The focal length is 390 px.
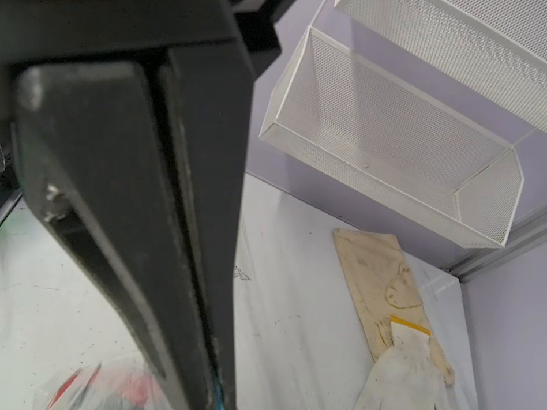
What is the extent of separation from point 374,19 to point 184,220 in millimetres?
366

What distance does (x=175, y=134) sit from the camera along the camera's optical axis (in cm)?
7.7

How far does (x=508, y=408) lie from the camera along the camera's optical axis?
61.0 cm

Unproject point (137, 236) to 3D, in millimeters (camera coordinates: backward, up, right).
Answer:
(-73, -6, -27)

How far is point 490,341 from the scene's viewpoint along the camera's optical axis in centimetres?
68.9

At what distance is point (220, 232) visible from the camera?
0.276 ft

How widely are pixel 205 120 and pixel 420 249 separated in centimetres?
74.7

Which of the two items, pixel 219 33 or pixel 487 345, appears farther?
pixel 487 345

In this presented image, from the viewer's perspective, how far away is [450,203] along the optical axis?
2.074 ft

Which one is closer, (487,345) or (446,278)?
(487,345)

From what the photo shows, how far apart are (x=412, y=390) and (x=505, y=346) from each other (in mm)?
209

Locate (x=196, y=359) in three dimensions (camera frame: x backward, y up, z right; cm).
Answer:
(-8.3, -3.2, -1.7)

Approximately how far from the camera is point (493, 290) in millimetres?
734

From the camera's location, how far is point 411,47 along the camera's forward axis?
409 mm

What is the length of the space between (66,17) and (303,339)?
514mm

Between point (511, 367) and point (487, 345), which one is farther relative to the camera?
point (487, 345)

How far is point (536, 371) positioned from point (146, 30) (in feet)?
2.332

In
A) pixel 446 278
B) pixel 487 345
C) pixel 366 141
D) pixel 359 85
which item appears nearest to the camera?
pixel 359 85

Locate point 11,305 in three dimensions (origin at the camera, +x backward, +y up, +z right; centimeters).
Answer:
(-37.6, -10.1, -28.3)

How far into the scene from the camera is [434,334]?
0.639 metres

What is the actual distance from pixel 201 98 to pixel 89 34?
0.023 metres

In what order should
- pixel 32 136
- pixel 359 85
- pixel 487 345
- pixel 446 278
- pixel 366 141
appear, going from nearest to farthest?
pixel 32 136 < pixel 359 85 < pixel 366 141 < pixel 487 345 < pixel 446 278

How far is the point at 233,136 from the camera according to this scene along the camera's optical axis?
3.29 inches
